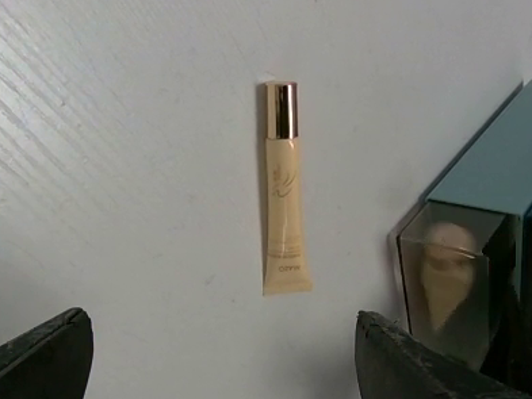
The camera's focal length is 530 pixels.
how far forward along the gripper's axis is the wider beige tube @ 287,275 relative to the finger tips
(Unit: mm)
~119 mm.
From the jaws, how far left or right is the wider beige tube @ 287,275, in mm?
33 mm to the right.
